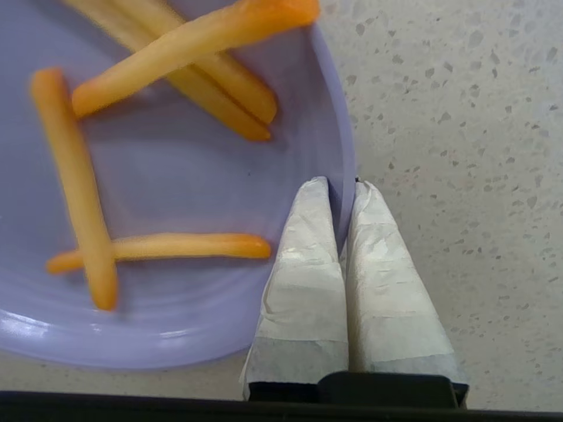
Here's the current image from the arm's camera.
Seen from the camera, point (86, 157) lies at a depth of 14.8 cm.
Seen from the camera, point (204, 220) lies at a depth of 15.8 cm.
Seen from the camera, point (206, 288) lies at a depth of 17.9 cm.
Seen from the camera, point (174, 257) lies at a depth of 17.2 cm.
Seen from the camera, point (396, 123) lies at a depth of 12.7 cm.
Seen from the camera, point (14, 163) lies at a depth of 15.2 cm.
